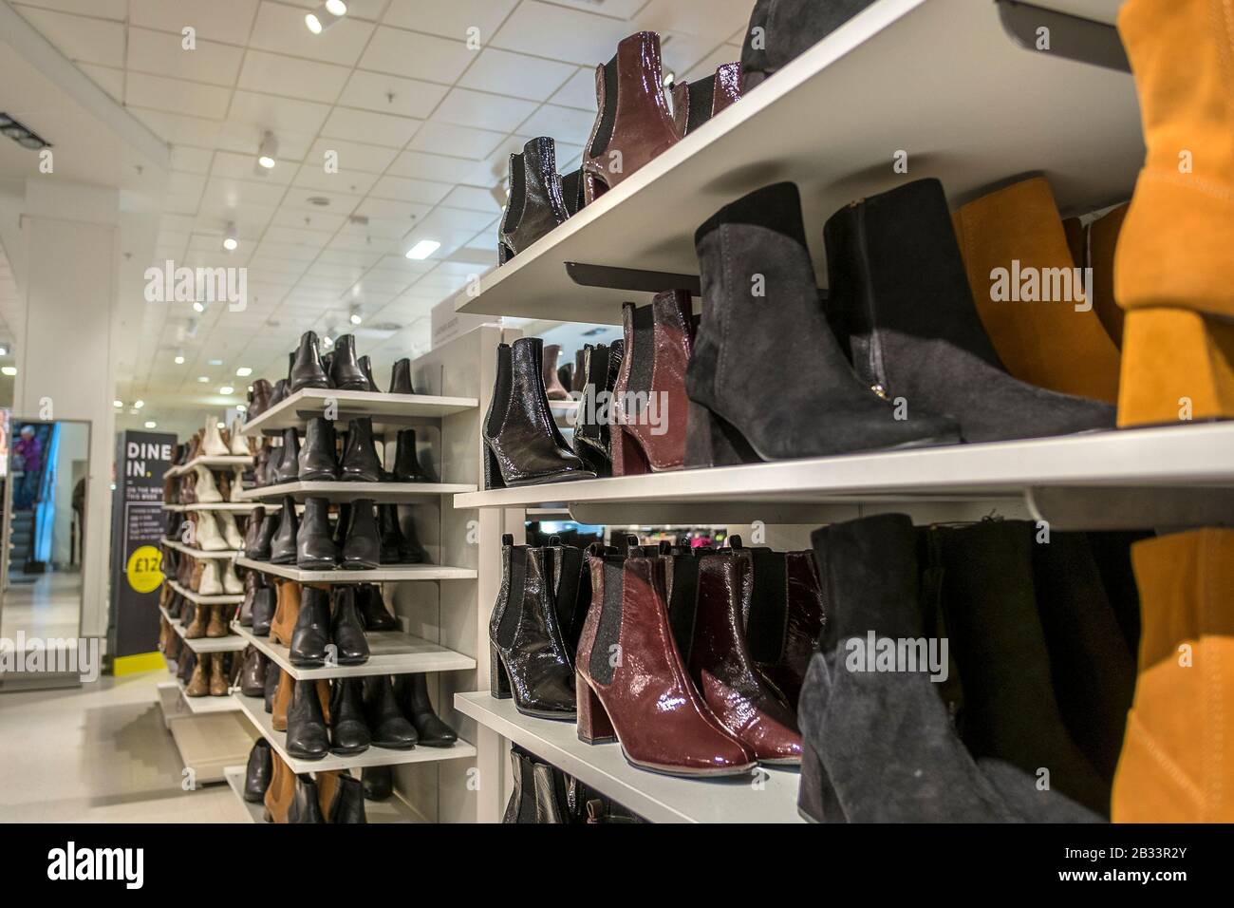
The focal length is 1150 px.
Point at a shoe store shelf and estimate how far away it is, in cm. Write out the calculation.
Location: (640, 782)
Edge pixels: (455, 706), (797, 822)
Span in the image = sqrt((797 - 455)^2 + (822 - 706)^2) = 361 px
Physical span ≈ 54.9 cm
Distance = focal length * physical span / span in the image = 1150 * 54.9 / 361 = 174.9 cm
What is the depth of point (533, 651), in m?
2.261
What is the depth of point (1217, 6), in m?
1.294
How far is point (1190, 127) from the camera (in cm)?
129.0
